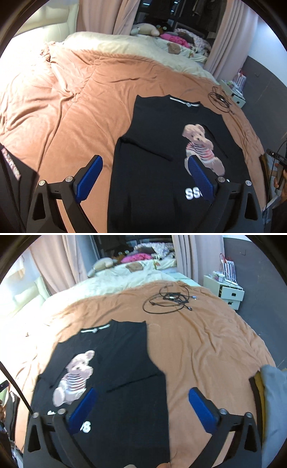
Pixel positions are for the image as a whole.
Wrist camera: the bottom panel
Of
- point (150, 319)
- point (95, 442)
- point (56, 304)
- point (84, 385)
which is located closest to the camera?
point (95, 442)

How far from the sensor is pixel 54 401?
0.249m

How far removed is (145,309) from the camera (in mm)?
504

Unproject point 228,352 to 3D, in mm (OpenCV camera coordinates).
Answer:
(265, -11, 266)

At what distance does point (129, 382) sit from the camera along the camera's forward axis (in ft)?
0.867

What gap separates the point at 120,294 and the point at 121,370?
1.952ft

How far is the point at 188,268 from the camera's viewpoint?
0.994 m

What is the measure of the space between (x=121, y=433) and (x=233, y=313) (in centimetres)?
67.3

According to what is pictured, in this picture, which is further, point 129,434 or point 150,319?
point 150,319

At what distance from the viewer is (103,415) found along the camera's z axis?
0.214 m

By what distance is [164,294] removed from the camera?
56.8 cm

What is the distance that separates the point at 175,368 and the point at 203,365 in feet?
0.254

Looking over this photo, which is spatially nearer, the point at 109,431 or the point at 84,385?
the point at 109,431

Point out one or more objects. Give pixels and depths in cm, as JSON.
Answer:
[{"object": "bedspread", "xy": [206, 346], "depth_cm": 29.7}]

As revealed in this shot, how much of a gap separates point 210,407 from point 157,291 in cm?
70.6

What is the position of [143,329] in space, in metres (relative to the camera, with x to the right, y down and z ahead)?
(0.003, -0.095, 0.397)

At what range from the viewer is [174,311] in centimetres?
45.4

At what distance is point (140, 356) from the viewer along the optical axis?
1.024 feet
